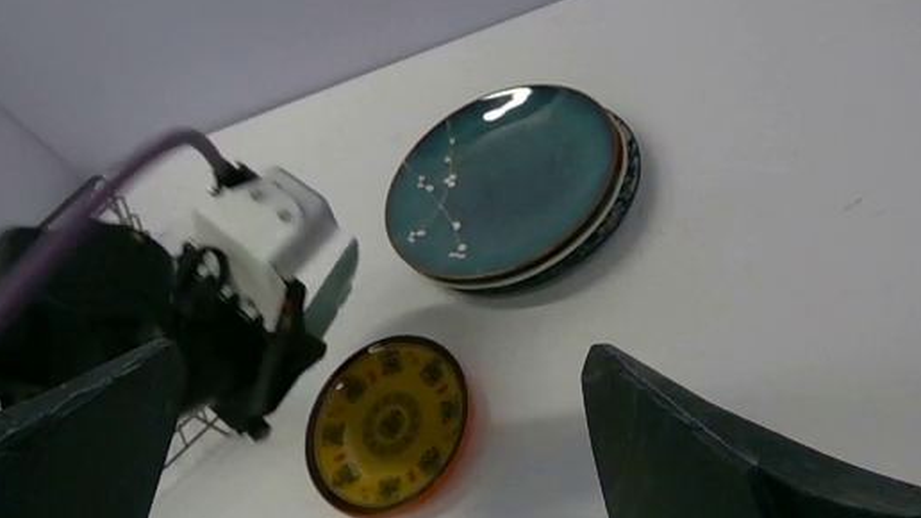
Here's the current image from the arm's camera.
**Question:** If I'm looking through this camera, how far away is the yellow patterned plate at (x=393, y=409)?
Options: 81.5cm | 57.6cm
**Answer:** 57.6cm

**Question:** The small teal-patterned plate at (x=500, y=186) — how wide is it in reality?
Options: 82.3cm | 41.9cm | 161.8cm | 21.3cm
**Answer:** 21.3cm

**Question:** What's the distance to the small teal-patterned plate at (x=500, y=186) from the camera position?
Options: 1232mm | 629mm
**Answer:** 629mm

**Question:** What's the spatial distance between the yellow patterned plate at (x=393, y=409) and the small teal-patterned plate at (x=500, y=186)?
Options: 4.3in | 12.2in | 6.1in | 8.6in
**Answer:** 8.6in

